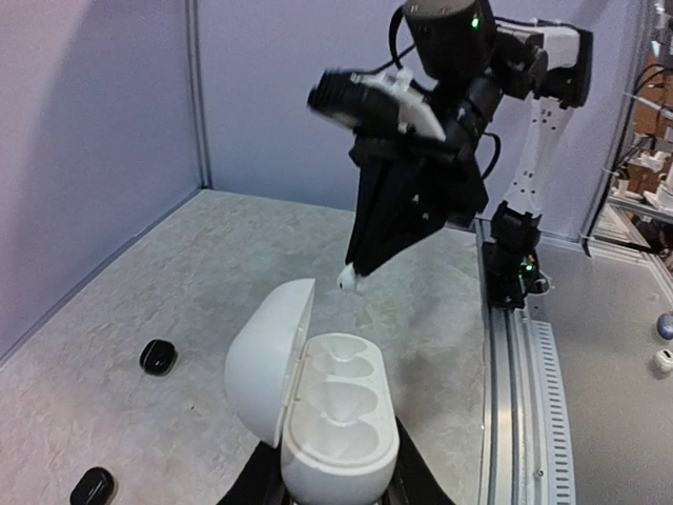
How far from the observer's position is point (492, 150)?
729 mm

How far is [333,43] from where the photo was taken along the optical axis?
0.69 m

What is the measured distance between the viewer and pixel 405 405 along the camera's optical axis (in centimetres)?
41.6

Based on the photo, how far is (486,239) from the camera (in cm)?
75.0

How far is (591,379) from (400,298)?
34.8cm

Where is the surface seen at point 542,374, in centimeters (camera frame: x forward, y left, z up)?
(44.4, -30.8, -18.5)

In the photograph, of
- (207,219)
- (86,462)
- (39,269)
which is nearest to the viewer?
(86,462)

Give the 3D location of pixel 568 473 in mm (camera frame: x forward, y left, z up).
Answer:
(310, -286, -275)

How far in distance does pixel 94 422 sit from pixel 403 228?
44.3 centimetres

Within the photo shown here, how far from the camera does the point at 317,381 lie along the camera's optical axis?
82 millimetres

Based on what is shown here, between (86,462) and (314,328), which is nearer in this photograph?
(86,462)

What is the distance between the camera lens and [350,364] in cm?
9.0

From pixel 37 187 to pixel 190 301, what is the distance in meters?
0.35

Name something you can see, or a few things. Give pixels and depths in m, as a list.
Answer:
- charging case (328, 421): 0.068 m

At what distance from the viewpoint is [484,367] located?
462mm

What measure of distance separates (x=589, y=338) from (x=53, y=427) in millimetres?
834

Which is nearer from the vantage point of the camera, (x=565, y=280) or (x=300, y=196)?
(x=565, y=280)

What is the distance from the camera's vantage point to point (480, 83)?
0.26 metres
